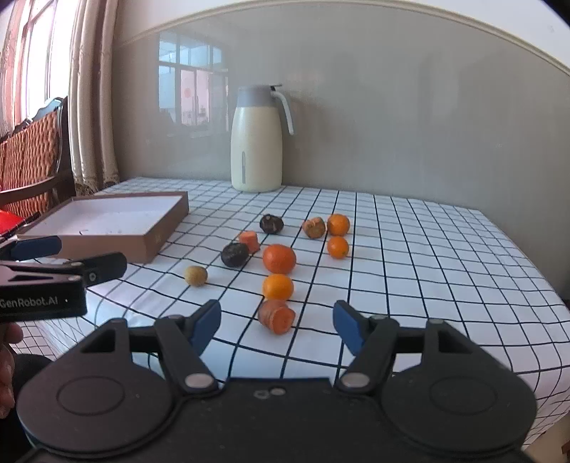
[request] What depth would a depth sensor at the camera report for point (405, 164)? Give it in m. Reply in plain English.
[reply] About 0.626 m.
[request] Can you tell how much farther the camera is from point (249, 166) than from point (315, 307)? Give it in m. Reply in plain English.
[reply] About 0.340 m.
[request] Would you say point (473, 266) sits under 0.5 m away from the camera? True or false?
[reply] true
[request] Distance of point (211, 206) from the lens? Give it in m. Reply in plain English.
[reply] Depth: 0.567 m.
[request] How much more distant than point (343, 443) is point (130, 245)? Give it in m. Reply in plain English.
[reply] by 0.298 m
[request] In three-dimensional space, how far apart are point (130, 245) and point (249, 166)? Give it in m. Reply in plain English.
[reply] ~0.369 m
[request] I want to know how far point (211, 206) is from point (405, 164). Give it in m. Reply in plain English.
[reply] My estimate is 0.502 m.
